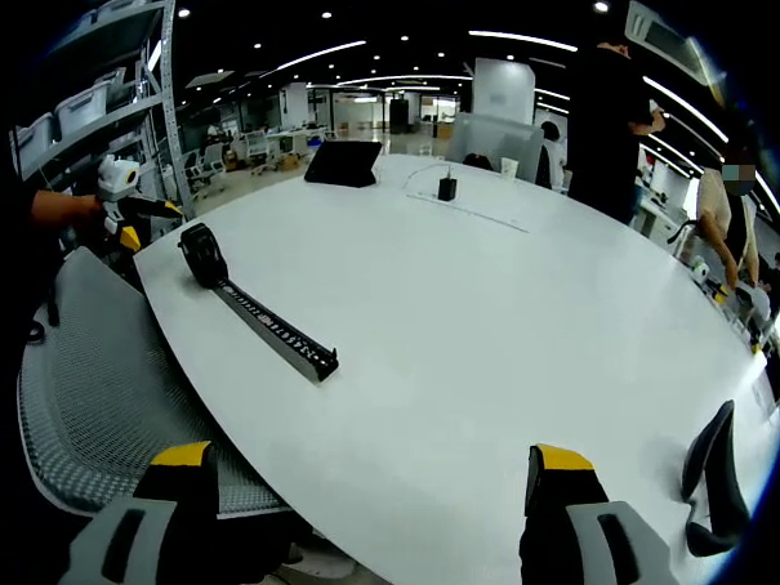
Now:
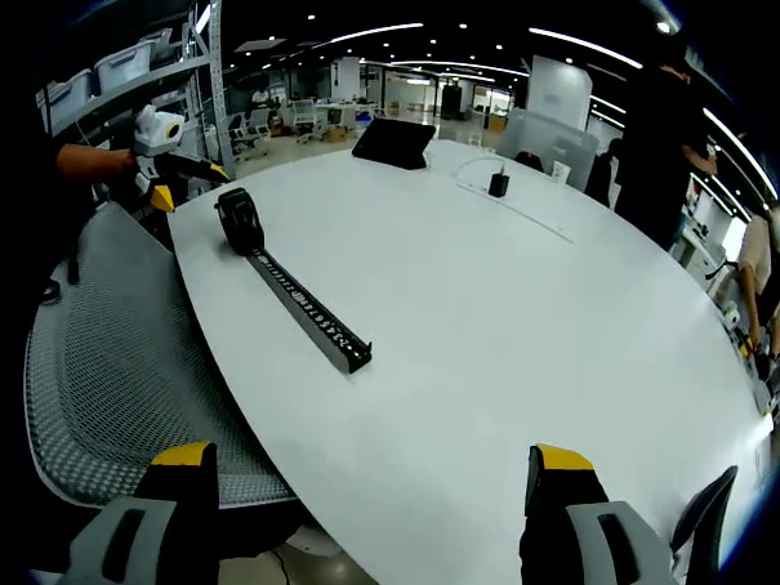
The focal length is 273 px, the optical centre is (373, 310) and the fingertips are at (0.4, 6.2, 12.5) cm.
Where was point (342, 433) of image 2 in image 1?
[319, 438]
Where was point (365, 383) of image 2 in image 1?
[336, 390]
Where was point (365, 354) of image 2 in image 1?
[331, 361]
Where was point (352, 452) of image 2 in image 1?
[332, 455]
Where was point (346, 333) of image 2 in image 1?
[311, 344]
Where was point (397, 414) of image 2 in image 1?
[370, 414]
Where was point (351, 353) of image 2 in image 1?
[318, 362]
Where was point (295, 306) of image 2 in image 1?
[262, 327]
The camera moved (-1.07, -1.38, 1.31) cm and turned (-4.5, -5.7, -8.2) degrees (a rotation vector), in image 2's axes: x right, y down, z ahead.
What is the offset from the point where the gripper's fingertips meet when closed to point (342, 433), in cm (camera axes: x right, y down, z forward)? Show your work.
Match in image 1: (319, 438)
Lens distortion: too large to triangulate
Estimated depth ~ 18.8 cm
Right of the camera ~ -2.3 cm
Down from the camera ~ 9.1 cm
Offset = (right, down, depth) - fingertips = (-2.3, 9.1, 18.8) - (0.4, 6.2, 12.5) = (-2.7, 2.9, 6.3) cm
Between the fingers? no
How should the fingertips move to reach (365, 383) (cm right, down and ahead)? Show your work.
Match in image 1: (336, 390)
Lens distortion: small
Without the rotation = (336, 390) rotated by (4.5, 5.7, 8.2) degrees = (355, 363)
Parallax in y = 363 - 383 = -20 px
Pixels from centre = 363 - 310 = 53 px
Depth = (focal length * move down - pixels from centre * move ahead) / parallax = (273 * (-1.38) - 53 * 1.31) / (-20) = (-376.74 - 69.43) / (-20) = -446.17 / (-20) = 22.3 cm
Right of the camera = (x - centre x) * depth / focal length = (365 - 373) * 22.3 / 273 = -0.7 cm
Down from the camera = (y - centre y) * depth / focal length = (383 - 310) * 22.3 / 273 = 6.0 cm
Offset = (right, down, depth) - fingertips = (-0.7, 6.0, 22.3) - (0.4, 6.2, 12.5) = (-1.1, -0.2, 9.8) cm
Between the fingers? no
